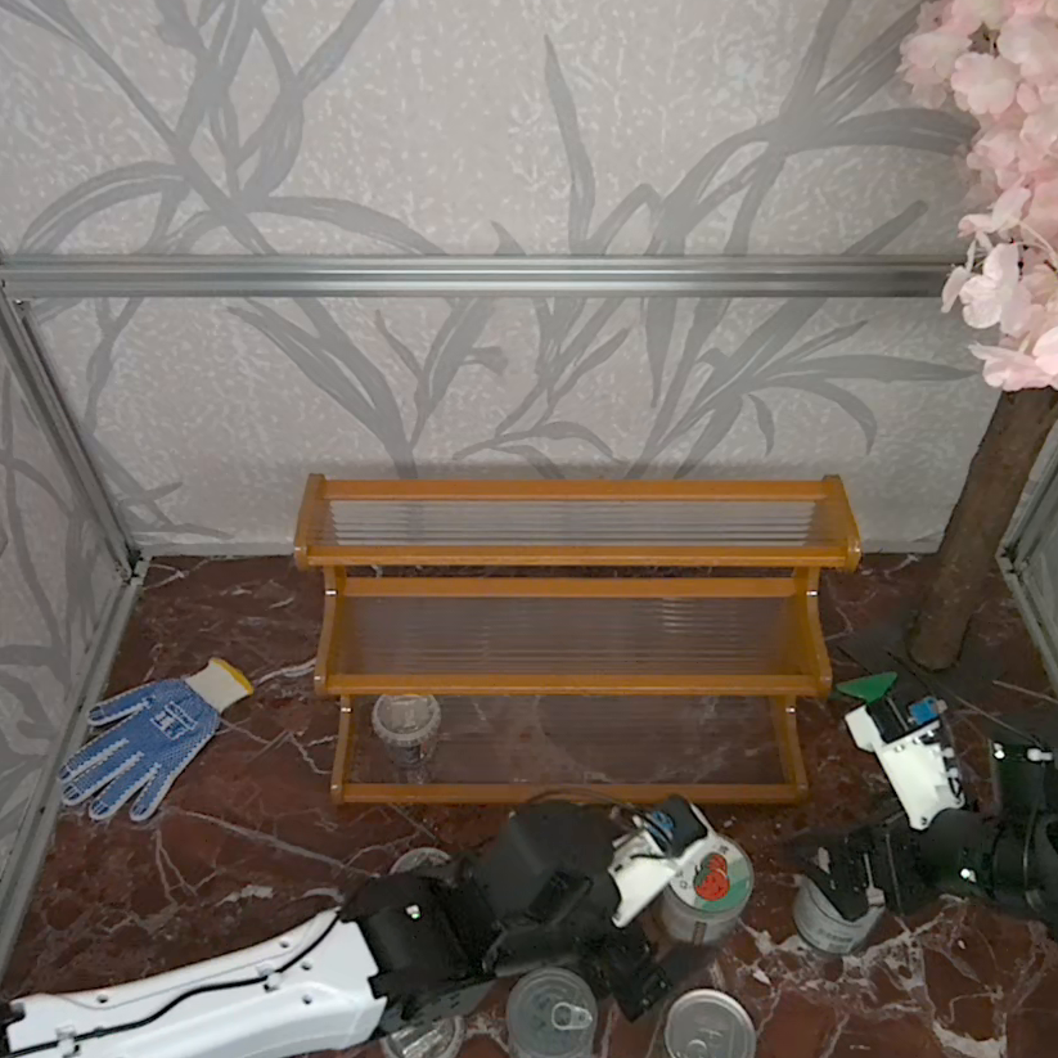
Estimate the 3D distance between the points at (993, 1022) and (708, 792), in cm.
33.6
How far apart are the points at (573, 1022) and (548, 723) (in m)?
0.36
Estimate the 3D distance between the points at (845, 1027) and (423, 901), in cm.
49.1
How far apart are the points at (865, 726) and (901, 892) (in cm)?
11.3
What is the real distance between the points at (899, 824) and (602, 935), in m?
0.21
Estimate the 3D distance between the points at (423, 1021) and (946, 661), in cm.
79.8
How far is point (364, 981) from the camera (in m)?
0.51
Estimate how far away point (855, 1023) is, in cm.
85.6
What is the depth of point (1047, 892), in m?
0.53
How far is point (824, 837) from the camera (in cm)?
65.3
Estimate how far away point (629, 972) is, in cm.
64.1
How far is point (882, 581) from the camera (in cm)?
120.6
